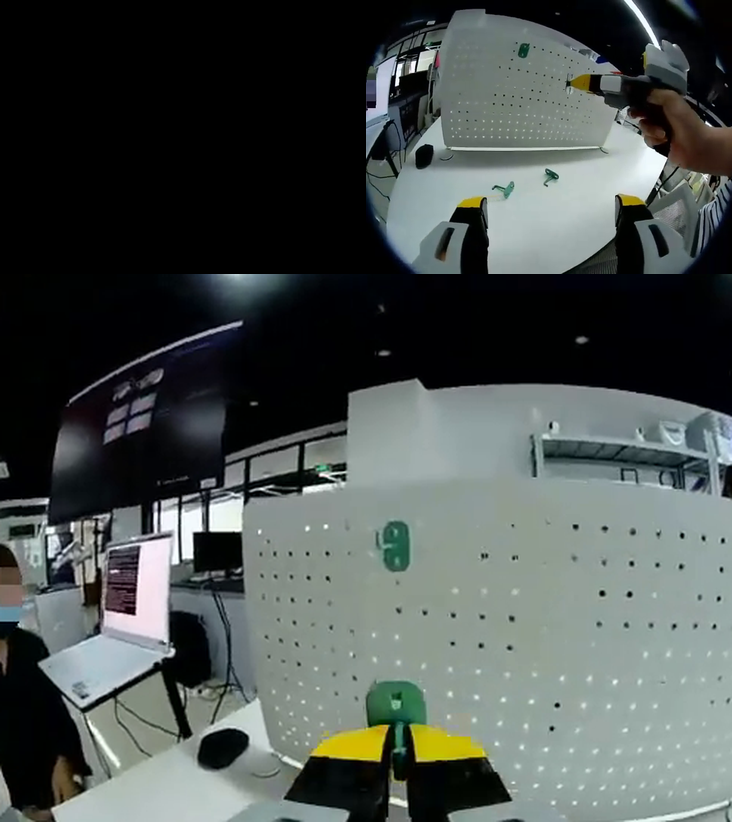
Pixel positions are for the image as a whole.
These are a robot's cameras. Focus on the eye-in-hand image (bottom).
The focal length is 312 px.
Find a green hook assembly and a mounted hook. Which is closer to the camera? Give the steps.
Green hook assembly: pixel (395, 703), depth ≈ 12.2 cm
Mounted hook: pixel (395, 547), depth ≈ 28.0 cm
Depths: 12.2 < 28.0
Closer to the camera: green hook assembly
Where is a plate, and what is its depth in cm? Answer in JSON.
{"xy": [541, 645], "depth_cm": 23.8}
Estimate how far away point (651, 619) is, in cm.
19.4
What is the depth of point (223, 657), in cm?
214.5
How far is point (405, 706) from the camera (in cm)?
12.2
